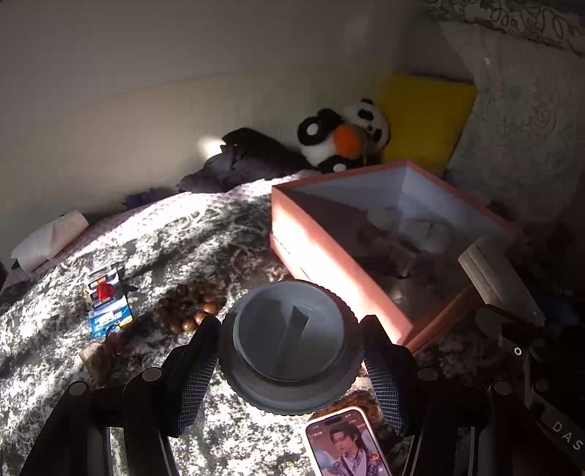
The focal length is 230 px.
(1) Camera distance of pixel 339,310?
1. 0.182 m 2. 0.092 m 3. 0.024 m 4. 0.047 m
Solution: 2.
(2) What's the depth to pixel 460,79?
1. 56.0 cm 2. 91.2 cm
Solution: 1.
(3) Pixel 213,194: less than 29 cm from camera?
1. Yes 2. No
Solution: 2.
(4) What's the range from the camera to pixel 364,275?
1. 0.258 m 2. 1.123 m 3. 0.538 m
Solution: 1.
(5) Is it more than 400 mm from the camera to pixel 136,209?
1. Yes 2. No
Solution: 1.
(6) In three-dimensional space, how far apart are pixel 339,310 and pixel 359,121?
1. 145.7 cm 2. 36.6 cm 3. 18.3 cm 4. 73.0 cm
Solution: 4.
